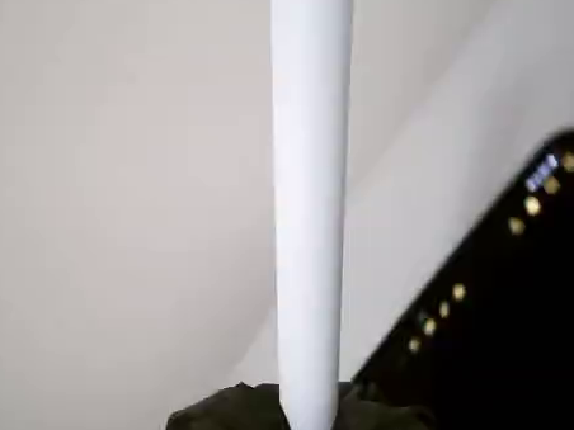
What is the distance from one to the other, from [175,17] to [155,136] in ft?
0.24

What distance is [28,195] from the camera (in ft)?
0.93

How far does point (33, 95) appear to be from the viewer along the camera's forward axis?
0.27m

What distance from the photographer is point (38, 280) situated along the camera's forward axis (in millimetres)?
305

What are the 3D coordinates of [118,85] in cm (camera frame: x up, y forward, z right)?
(8.3, 27.1, -10.7)

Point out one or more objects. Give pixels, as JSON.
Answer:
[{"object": "pencil", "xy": [313, 136]}]

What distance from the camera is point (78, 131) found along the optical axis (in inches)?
10.85

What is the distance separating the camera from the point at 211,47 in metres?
0.27

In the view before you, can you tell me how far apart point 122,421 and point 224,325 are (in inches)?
4.85

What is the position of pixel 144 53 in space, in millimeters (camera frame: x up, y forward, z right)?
(101, 267, -89)

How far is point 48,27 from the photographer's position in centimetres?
25.6

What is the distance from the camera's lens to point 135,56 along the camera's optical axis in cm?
26.7

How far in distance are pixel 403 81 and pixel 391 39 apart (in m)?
0.03

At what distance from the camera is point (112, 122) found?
0.28 meters

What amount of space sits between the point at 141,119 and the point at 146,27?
56mm
